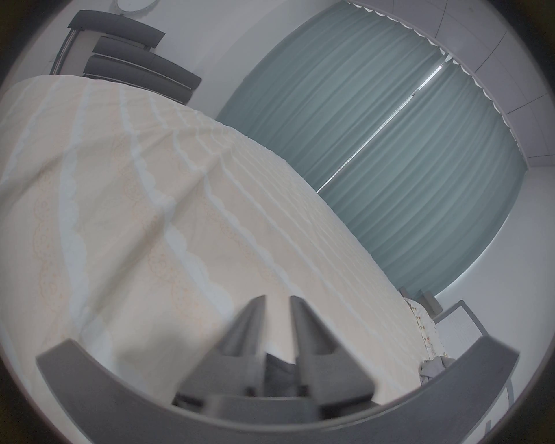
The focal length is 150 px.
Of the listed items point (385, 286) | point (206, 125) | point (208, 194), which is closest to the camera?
point (208, 194)

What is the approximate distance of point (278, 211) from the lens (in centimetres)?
28.3

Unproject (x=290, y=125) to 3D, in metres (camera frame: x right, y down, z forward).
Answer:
(0.134, -0.966, 1.352)

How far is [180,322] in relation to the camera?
6.7cm

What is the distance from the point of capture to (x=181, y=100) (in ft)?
3.895

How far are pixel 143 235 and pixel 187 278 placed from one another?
0.138 feet

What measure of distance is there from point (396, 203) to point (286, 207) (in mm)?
1298

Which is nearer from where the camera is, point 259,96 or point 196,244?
point 196,244

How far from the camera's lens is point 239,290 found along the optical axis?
0.369 ft

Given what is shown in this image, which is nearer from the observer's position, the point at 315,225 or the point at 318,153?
the point at 315,225

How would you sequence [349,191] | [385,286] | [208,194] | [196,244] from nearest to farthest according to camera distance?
[196,244] → [208,194] → [385,286] → [349,191]

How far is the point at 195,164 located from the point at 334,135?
140.9 centimetres

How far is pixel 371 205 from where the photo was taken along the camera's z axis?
119.8 centimetres

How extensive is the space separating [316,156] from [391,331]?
1.374 meters

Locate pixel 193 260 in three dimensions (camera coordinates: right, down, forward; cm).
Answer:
(-6.2, 2.9, 10.2)

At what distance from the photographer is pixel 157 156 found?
0.136 m

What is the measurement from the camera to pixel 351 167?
47.83 inches

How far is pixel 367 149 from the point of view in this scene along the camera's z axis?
1.125 meters

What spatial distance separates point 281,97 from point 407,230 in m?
1.824

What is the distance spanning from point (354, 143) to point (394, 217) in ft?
2.468

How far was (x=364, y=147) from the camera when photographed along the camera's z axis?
1.134 metres

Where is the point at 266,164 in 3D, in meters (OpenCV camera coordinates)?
(-0.037, -0.205, 0.513)
